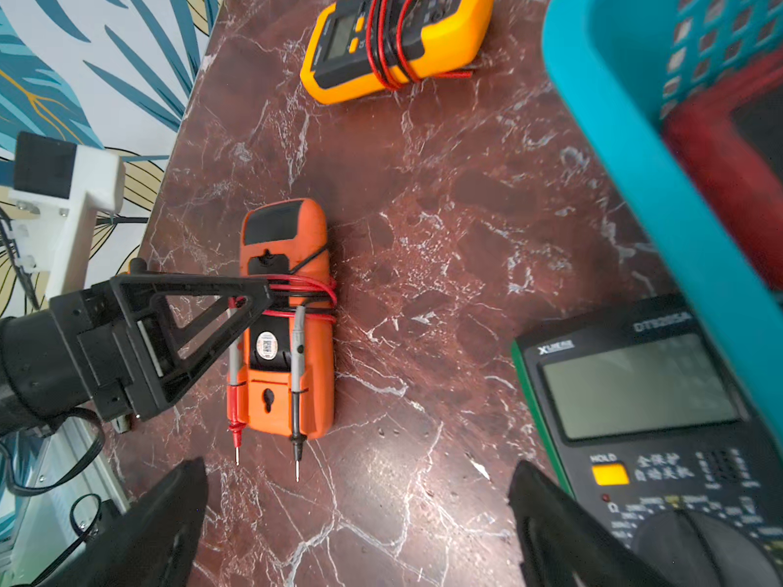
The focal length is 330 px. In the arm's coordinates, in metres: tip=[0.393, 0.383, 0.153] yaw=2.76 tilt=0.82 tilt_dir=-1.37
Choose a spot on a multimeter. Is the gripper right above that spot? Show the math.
Multimeter: pixel (662, 453)
Where the gripper would land: (463, 412)
Gap right in the image ≈ 0.091 m
Gap up in the image ≈ -0.006 m
Image right, in the arm's axes = (cos(yaw), sin(yaw)) = (cos(2.76), sin(2.76)) = (-0.928, 0.372)
Image up, in the arm's axes = (-sin(yaw), cos(yaw)) = (-0.372, -0.928)
Move = gap right × image right + gap up × image up = 0.091 × (-0.928, 0.372) + (-0.006) × (-0.372, -0.928) = (-0.082, 0.039) m
New position = tip + move = (0.393, 0.383) + (-0.082, 0.039) = (0.311, 0.422) m
Distance to move = √((-0.082)² + 0.039²) = 0.091 m
Lined up (within 0.02 m)? 0.091 ≥ 0.02, so no
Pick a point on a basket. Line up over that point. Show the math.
Basket: pixel (630, 54)
Where the gripper would land: (463, 412)
Gap right in the image ≈ 0.089 m
Gap up in the image ≈ 0.139 m
Image right, in the arm's axes = (cos(yaw), sin(yaw)) = (cos(2.76), sin(2.76)) = (-0.928, 0.372)
Image up, in the arm's axes = (-sin(yaw), cos(yaw)) = (-0.372, -0.928)
Move = gap right × image right + gap up × image up = 0.089 × (-0.928, 0.372) + 0.139 × (-0.372, -0.928) = (-0.134, -0.096) m
New position = tip + move = (0.393, 0.383) + (-0.134, -0.096) = (0.259, 0.287) m
Distance to move = √((-0.134)² + (-0.096)²) = 0.165 m
Lined up to begin with (within 0.02 m)? 0.165 ≥ 0.02, so no
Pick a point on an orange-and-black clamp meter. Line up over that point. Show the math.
Orange-and-black clamp meter: pixel (358, 62)
Where the gripper would land: (463, 412)
Gap right in the image ≈ -0.048 m
Gap up in the image ≈ 0.224 m
Image right, in the arm's axes = (cos(yaw), sin(yaw)) = (cos(2.76), sin(2.76)) = (-0.928, 0.372)
Image up, in the arm's axes = (-sin(yaw), cos(yaw)) = (-0.372, -0.928)
Move = gap right × image right + gap up × image up = -0.048 × (-0.928, 0.372) + 0.224 × (-0.372, -0.928) = (-0.039, -0.226) m
New position = tip + move = (0.393, 0.383) + (-0.039, -0.226) = (0.354, 0.157) m
Distance to move = √((-0.039)² + (-0.226)²) = 0.229 m
Lined up to begin with (within 0.02 m)? 0.229 ≥ 0.02, so no
